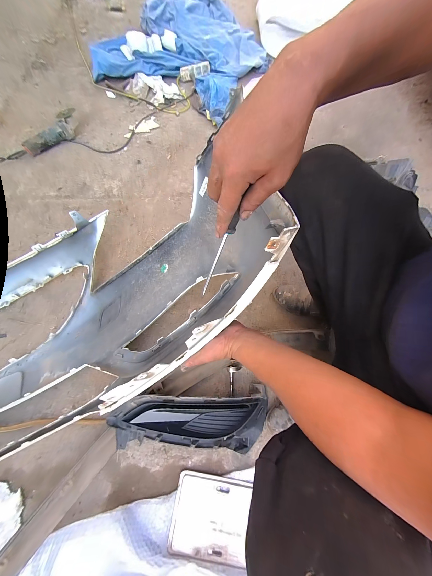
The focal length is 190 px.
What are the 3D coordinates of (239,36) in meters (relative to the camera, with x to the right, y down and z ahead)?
(0.139, -1.479, 1.117)

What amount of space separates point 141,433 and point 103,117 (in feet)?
4.795

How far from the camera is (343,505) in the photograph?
0.594 ft

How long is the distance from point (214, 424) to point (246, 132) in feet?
2.019

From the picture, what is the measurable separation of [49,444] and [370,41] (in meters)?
0.945

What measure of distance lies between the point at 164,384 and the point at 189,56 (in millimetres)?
1691

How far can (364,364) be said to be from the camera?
0.269 metres

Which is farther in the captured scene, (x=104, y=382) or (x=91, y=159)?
(x=91, y=159)

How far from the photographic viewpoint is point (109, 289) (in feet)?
2.077

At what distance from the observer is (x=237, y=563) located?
1.458 feet

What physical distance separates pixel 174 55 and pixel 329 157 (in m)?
1.414

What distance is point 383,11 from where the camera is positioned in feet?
0.545

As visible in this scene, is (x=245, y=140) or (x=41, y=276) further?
(x=41, y=276)

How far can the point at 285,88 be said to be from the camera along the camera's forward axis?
0.170m

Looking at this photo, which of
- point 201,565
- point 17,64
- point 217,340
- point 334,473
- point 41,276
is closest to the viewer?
point 334,473

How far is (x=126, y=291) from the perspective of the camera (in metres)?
0.636

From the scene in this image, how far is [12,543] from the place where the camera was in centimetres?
39.4

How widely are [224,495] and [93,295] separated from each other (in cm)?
67.2

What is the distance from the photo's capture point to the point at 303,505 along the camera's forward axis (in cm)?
18.4

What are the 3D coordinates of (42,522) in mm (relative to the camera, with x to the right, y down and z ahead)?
(-383, 519, 420)

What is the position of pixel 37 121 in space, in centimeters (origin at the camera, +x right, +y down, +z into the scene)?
(-96.5, -90.1, 102.9)

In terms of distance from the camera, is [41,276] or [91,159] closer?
[41,276]

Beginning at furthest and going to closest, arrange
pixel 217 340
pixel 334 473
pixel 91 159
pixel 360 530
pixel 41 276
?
1. pixel 91 159
2. pixel 41 276
3. pixel 217 340
4. pixel 334 473
5. pixel 360 530
